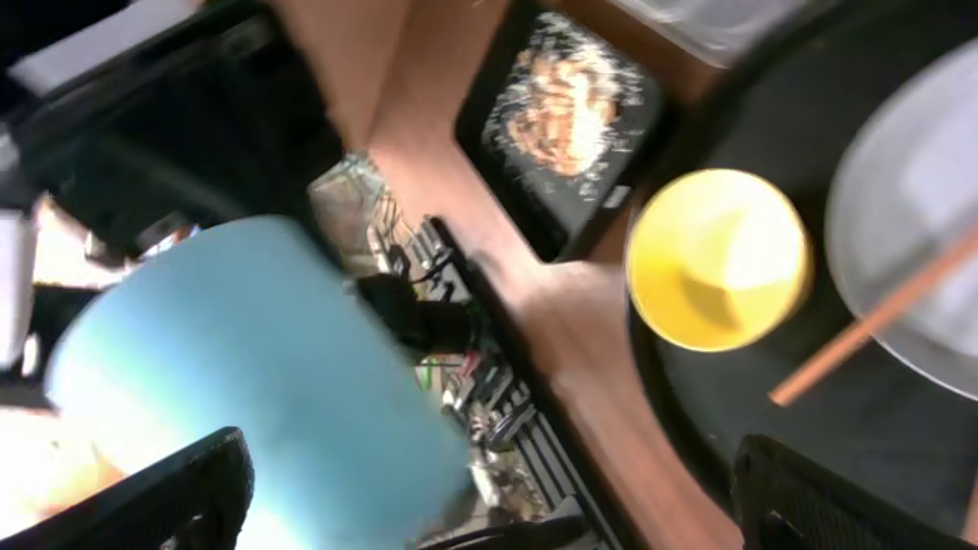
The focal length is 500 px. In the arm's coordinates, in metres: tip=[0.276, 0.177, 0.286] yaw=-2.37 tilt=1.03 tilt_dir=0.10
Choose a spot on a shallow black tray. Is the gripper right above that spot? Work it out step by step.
Shallow black tray: at (561, 222)
Going straight down, the gripper lands at: (914, 383)
Offset right in the picture: about -0.273 m
Offset up in the picture: about 0.144 m
Picture right, in the arm's axes = (cos(yaw), sin(yaw)) = (cos(-2.37), sin(-2.37)) = (-0.717, -0.697)
Picture up, in the arm's axes = (-sin(yaw), cos(yaw)) = (0.697, -0.717)
Move = offset right * picture right + offset up * picture up = -0.273 * (-0.717, -0.697) + 0.144 * (0.697, -0.717) = (0.296, 0.087) m
Target = tip + move = (0.276, 0.177) + (0.296, 0.087) = (0.572, 0.264) m
Length of the move = sqrt(0.296^2 + 0.087^2) = 0.309 m
Lined up (within 0.02 m)? 0.309 >= 0.02, so no
